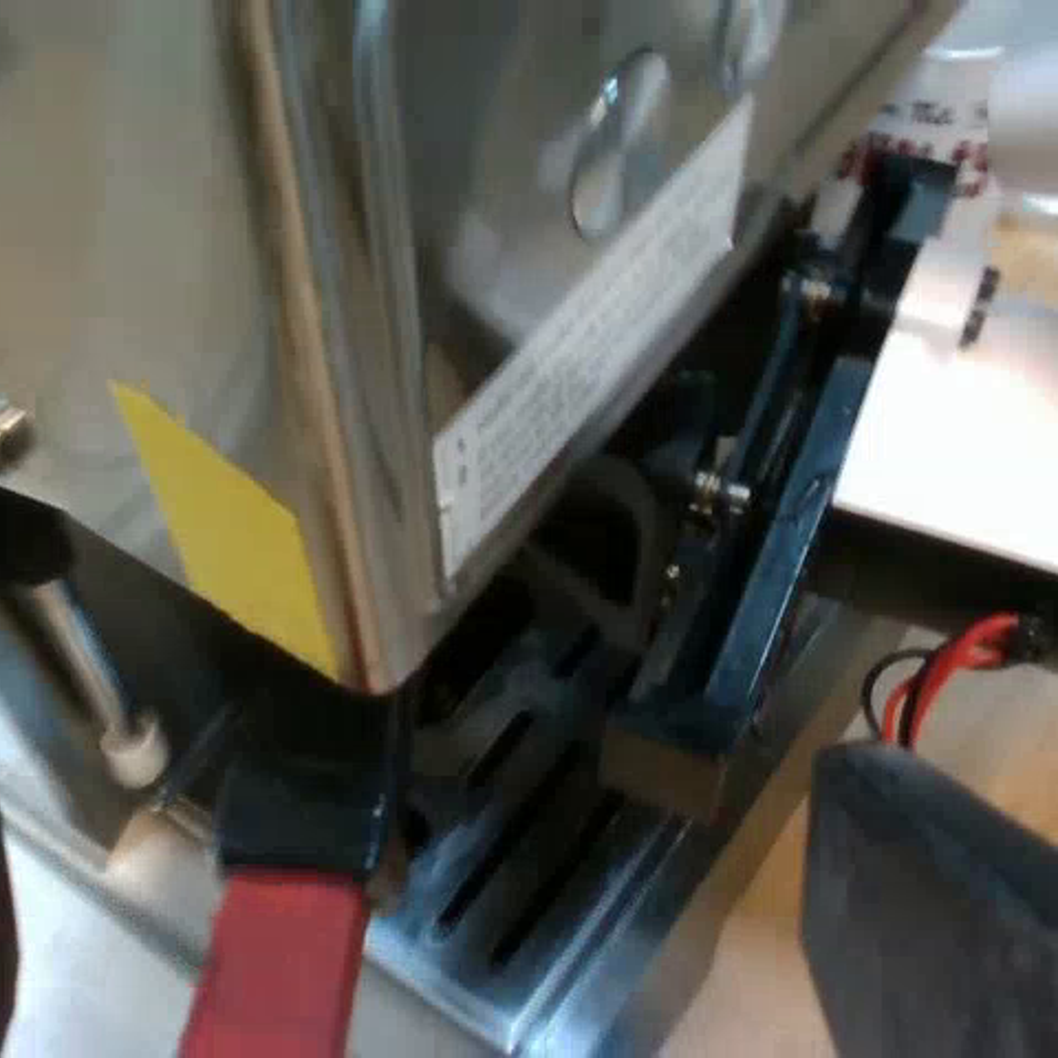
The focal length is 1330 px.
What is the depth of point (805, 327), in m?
0.233
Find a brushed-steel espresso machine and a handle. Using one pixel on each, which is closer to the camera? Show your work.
Brushed-steel espresso machine: pixel (340, 391), depth ≈ 12.7 cm
Handle: pixel (276, 986), depth ≈ 15.6 cm
Compare the depths: 12.7 < 15.6
Answer: brushed-steel espresso machine
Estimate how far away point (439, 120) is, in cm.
11.5
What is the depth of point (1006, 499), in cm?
20.9
